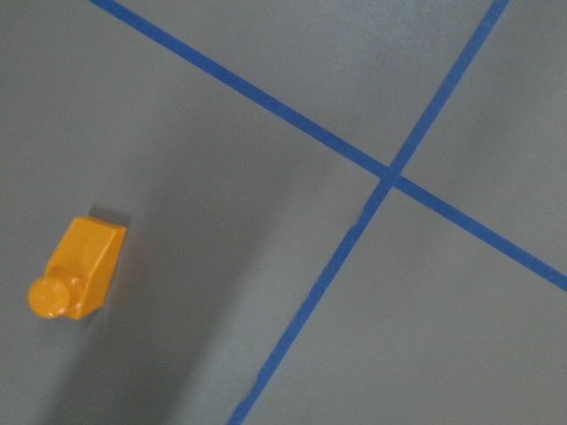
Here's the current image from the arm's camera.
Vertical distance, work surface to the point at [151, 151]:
0.0 in
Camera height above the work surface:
12.2 in
